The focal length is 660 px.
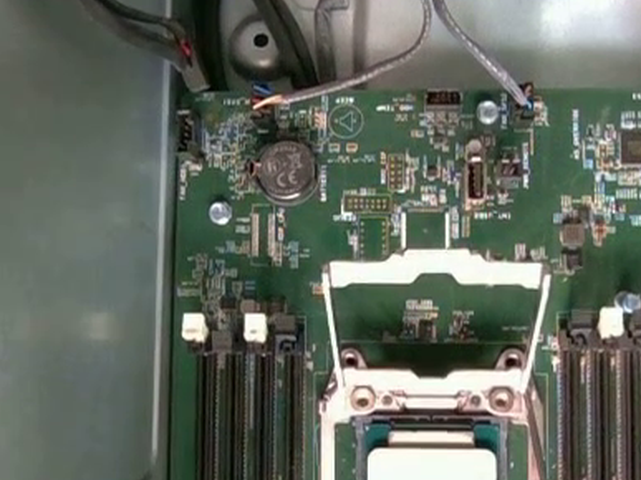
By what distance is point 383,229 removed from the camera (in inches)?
9.04

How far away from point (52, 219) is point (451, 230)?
12.6cm

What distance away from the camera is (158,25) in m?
0.207

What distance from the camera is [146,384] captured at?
0.724 ft

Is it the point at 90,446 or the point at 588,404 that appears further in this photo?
the point at 588,404

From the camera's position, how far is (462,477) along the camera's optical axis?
0.207m

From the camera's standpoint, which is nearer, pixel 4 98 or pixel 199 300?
pixel 4 98

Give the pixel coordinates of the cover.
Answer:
(434, 268)

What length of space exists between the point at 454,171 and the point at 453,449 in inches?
3.75

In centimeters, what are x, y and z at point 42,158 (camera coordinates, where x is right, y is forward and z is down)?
(-6.6, 16.5, -1.9)

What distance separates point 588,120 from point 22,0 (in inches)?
6.87

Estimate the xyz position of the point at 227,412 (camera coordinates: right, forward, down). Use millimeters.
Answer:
(-31, 227, 60)

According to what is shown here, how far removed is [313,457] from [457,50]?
6.24 inches

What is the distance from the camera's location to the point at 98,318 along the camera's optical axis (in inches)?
7.50

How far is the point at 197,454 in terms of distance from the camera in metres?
0.226

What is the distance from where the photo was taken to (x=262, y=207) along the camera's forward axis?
0.779ft

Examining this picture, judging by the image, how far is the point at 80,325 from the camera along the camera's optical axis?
180 millimetres

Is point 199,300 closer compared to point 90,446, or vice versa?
point 90,446
